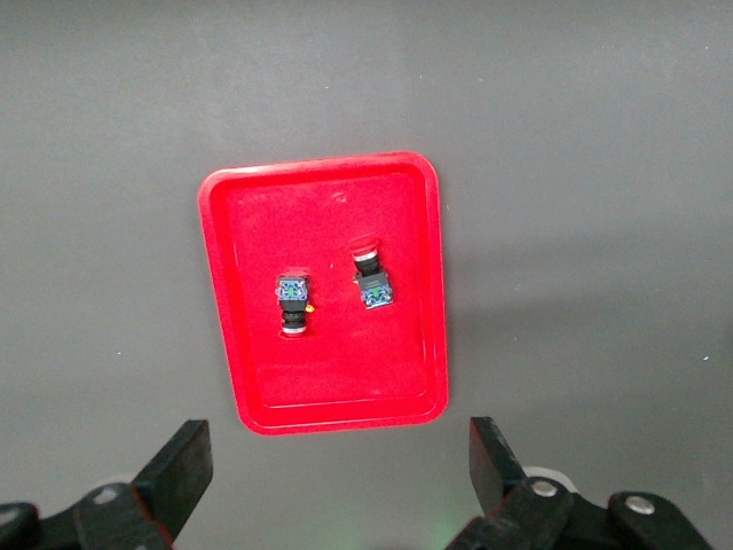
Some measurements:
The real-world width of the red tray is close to 267 millimeters.
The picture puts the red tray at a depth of 569 millimeters.
